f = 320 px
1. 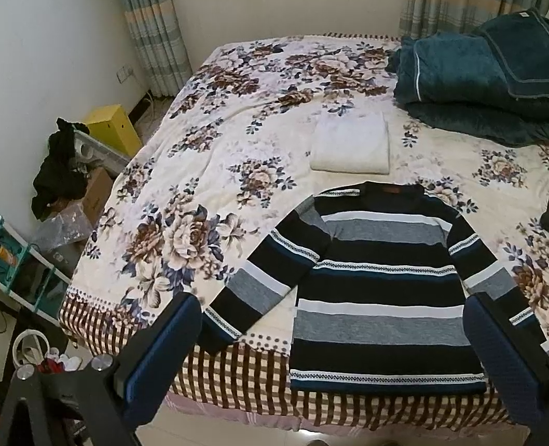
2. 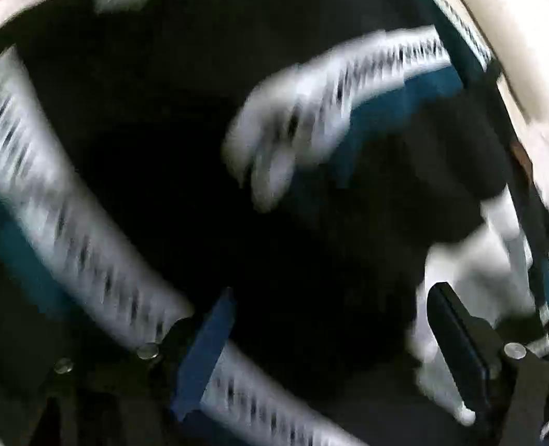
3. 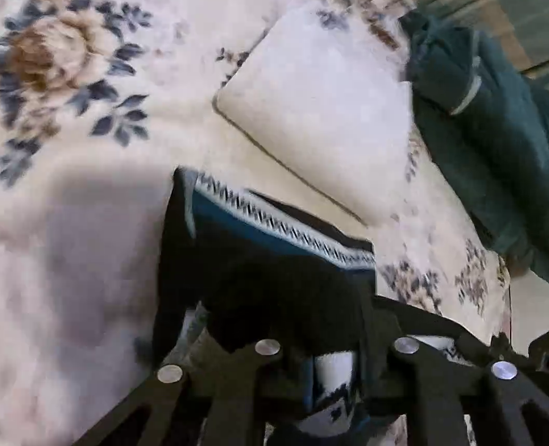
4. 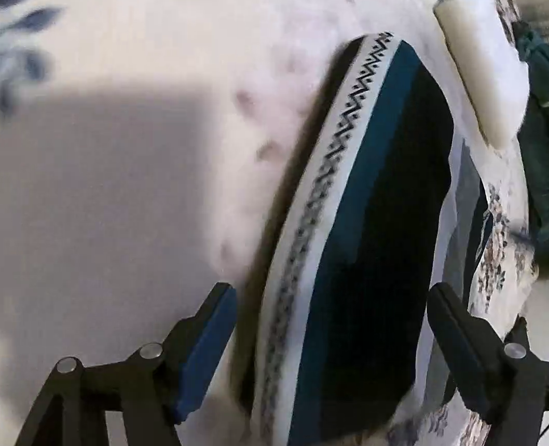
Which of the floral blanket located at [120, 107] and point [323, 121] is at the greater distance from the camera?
Point [323, 121].

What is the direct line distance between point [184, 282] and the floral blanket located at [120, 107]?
7.9 centimeters.

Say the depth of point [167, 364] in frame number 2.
7.0 centimeters.

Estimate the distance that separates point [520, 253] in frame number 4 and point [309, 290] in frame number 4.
72.3 centimeters.

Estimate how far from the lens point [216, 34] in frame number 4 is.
14.1 centimeters.

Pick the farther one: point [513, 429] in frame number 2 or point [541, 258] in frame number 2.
Point [541, 258] in frame number 2.

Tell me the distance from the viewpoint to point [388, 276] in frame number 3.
40.8 centimeters.

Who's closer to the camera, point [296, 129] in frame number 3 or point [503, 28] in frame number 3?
Point [296, 129] in frame number 3.

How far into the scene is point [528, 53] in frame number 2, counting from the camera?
16.9 centimeters.

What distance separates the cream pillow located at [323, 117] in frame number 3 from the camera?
32.1 centimeters.

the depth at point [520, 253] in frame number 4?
58.7 centimeters.

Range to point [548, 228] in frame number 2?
20.3 centimeters.

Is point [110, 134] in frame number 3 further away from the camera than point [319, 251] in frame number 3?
No.

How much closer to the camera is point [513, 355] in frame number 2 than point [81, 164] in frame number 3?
13.5 centimeters.

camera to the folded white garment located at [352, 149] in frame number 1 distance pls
93.0 centimeters.

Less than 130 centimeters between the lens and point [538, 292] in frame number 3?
Yes.

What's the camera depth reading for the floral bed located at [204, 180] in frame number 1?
100.0 centimeters.

